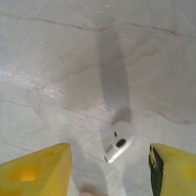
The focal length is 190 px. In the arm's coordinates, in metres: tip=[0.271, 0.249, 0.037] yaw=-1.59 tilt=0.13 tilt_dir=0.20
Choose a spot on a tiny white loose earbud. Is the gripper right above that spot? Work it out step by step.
Tiny white loose earbud: pixel (118, 141)
Spot straight below the gripper: (110, 125)
Gap right in the picture ≈ 0.004 m
Gap up in the picture ≈ -0.009 m
Picture right, in the arm's axes = (cos(yaw), sin(yaw)) = (cos(-1.59), sin(-1.59)) = (-0.019, -1.000)
Picture up, in the arm's axes = (-sin(yaw), cos(yaw)) = (1.000, -0.019)
Move = gap right × picture right + gap up × picture up = 0.004 × (-0.019, -1.000) + (-0.009) × (1.000, -0.019) = (-0.009, -0.004) m
Target = tip + move = (0.271, 0.249) + (-0.009, -0.004) = (0.262, 0.245) m
Length of the move = √((-0.009)² + (-0.004)²) = 0.010 m
Lined up (within 0.02 m)? 0.010 < 0.02, so yes
